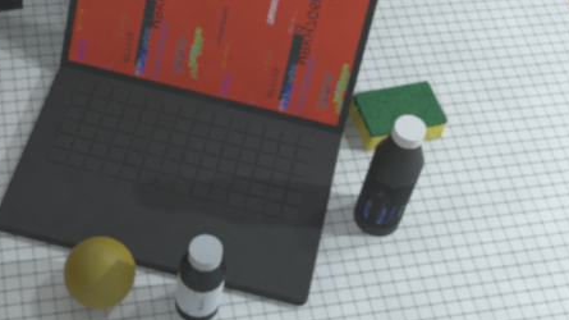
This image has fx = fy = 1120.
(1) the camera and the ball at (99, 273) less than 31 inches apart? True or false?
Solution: False.
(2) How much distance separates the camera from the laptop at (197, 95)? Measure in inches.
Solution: 48.2 inches.
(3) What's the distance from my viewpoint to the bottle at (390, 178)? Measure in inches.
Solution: 42.8 inches.
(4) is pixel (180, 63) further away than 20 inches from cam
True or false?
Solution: True.
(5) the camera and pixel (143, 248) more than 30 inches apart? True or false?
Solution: True.
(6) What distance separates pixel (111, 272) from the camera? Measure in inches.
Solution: 40.7 inches.
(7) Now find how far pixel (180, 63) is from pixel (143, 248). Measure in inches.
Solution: 8.6 inches.
